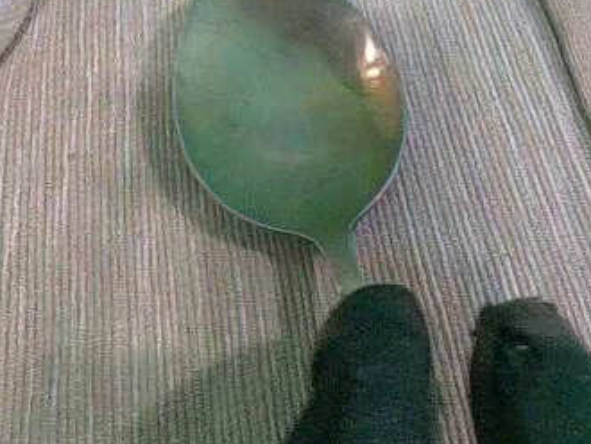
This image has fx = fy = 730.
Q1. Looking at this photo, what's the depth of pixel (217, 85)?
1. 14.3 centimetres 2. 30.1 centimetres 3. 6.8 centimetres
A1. 1

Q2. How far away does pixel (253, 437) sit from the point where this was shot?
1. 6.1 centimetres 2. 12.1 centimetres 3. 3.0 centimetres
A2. 2

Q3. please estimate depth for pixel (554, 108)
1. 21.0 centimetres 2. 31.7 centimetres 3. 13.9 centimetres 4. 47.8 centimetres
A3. 3

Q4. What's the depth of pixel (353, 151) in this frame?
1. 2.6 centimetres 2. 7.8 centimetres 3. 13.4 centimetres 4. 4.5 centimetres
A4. 3

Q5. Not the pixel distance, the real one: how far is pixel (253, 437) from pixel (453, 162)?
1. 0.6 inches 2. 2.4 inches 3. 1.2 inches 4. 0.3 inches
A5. 2

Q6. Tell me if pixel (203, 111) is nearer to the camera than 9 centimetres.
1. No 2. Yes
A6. 1

